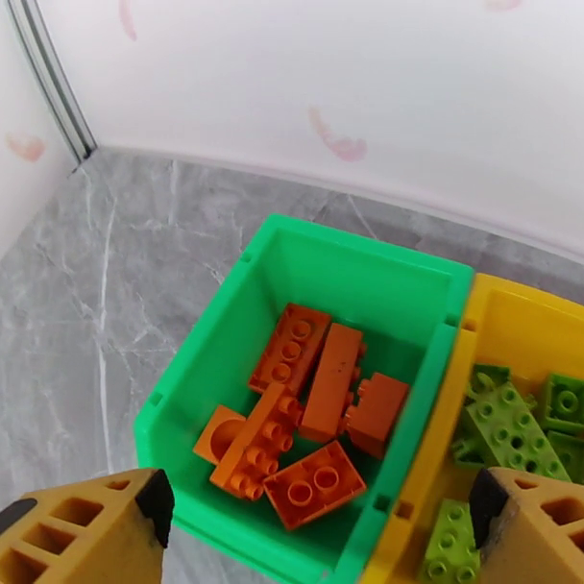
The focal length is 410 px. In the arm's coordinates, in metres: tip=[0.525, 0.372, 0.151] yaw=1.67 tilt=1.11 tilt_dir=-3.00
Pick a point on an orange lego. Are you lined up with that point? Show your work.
Orange lego: at (322, 481)
Where the gripper would land if lowered straight down: (345, 523)
Error right in the picture ≈ -0.011 m
Error up in the picture ≈ 0.023 m
Picture right, in the arm's axes = (cos(yaw), sin(yaw)) = (cos(1.67), sin(1.67)) = (-0.099, 0.995)
Picture up, in the arm's axes = (-sin(yaw), cos(yaw)) = (-0.995, -0.099)
Move = error right × picture right + error up × picture up = -0.011 × (-0.099, 0.995) + 0.023 × (-0.995, -0.099) = (-0.022, -0.013) m
Goal = tip + move = (0.525, 0.372) + (-0.022, -0.013) = (0.503, 0.359) m
Length of the move = √((-0.022)² + (-0.013)²) = 0.026 m
Lined up (within 0.02 m)? 0.026 ≥ 0.02, so no
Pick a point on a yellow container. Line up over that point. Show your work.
Yellow container: at (524, 329)
Where the gripper would land if lowered straight down: (345, 523)
Error right in the picture ≈ 0.104 m
Error up in the picture ≈ 0.088 m
Picture right, in the arm's axes = (cos(yaw), sin(yaw)) = (cos(1.67), sin(1.67)) = (-0.099, 0.995)
Picture up, in the arm's axes = (-sin(yaw), cos(yaw)) = (-0.995, -0.099)
Move = error right × picture right + error up × picture up = 0.104 × (-0.099, 0.995) + 0.088 × (-0.995, -0.099) = (-0.098, 0.095) m
Goal = tip + move = (0.525, 0.372) + (-0.098, 0.095) = (0.427, 0.467) m
Length of the move = √((-0.098)² + 0.095²) = 0.136 m
Lined up to begin with (within 0.02 m)? 0.136 ≥ 0.02, so no
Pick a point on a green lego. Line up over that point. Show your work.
Green lego: at (514, 443)
Where the gripper would land if lowered straight down: (345, 523)
Error right in the picture ≈ 0.094 m
Error up in the picture ≈ 0.032 m
Picture right, in the arm's axes = (cos(yaw), sin(yaw)) = (cos(1.67), sin(1.67)) = (-0.099, 0.995)
Picture up, in the arm's axes = (-sin(yaw), cos(yaw)) = (-0.995, -0.099)
Move = error right × picture right + error up × picture up = 0.094 × (-0.099, 0.995) + 0.032 × (-0.995, -0.099) = (-0.041, 0.090) m
Goal = tip + move = (0.525, 0.372) + (-0.041, 0.090) = (0.484, 0.462) m
Length of the move = √((-0.041)² + 0.090²) = 0.099 m
Lined up to begin with (within 0.02 m)? 0.099 ≥ 0.02, so no
